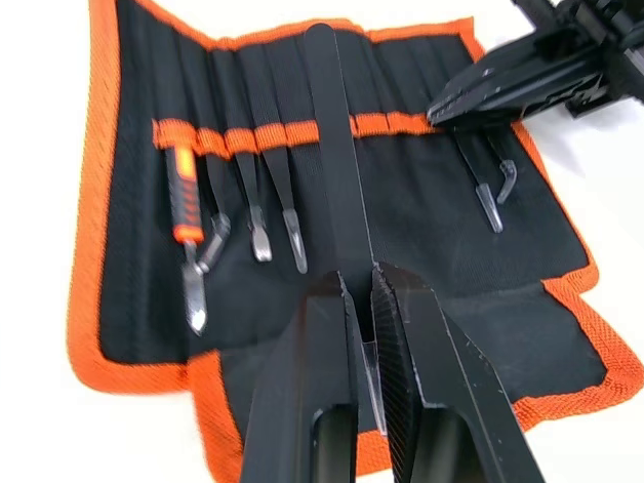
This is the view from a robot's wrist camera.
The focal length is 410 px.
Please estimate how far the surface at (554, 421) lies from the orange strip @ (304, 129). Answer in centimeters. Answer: 15.7 cm.
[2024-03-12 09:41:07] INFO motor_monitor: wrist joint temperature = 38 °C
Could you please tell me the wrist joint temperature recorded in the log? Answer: The recorded wrist joint temperature is 38 °C.
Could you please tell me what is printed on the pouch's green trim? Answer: The trim is orange, with no visible print.
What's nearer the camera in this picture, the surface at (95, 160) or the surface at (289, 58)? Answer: The surface at (95, 160).
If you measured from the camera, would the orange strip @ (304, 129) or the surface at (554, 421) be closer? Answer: The surface at (554, 421).
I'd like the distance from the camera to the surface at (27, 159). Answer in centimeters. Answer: 16.7 cm.
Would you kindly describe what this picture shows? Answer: A gripper holds a long, dark tool over an open black fabric pouch with orange edging and several small tools in it, with another black gripper at the upper right.
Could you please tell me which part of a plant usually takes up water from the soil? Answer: The roots.
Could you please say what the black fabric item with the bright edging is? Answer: A tool pouch.
